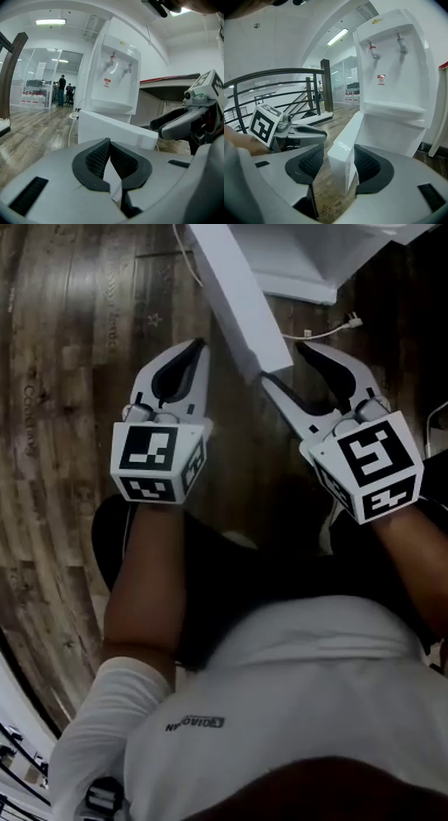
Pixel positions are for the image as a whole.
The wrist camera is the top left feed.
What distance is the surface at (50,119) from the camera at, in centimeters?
102.0 centimeters
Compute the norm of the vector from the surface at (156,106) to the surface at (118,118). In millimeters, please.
1498 millimeters
